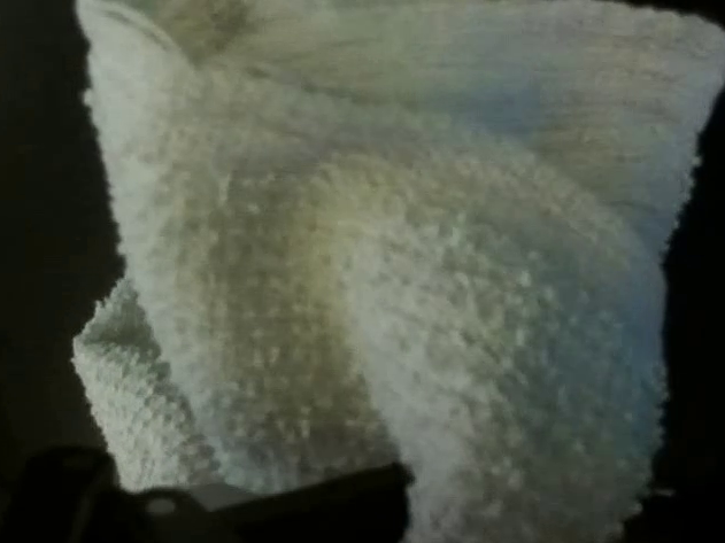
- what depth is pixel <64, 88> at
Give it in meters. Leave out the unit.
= 0.312
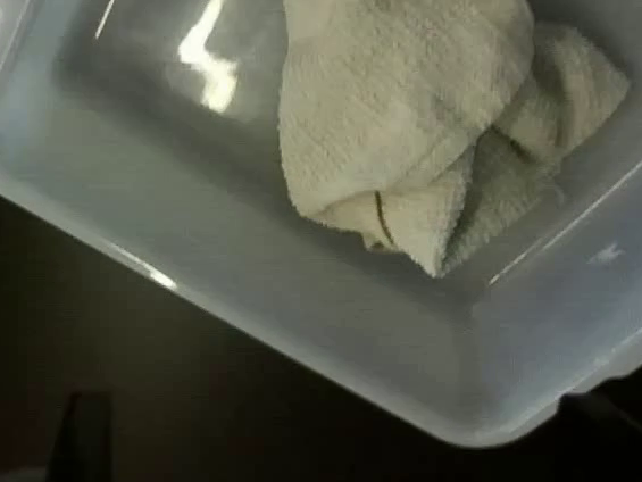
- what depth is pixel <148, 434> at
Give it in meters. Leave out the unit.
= 0.655
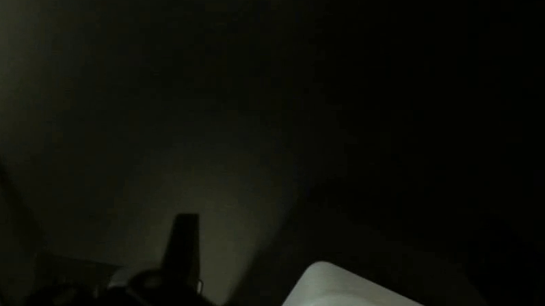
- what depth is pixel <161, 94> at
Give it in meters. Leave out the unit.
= 0.413
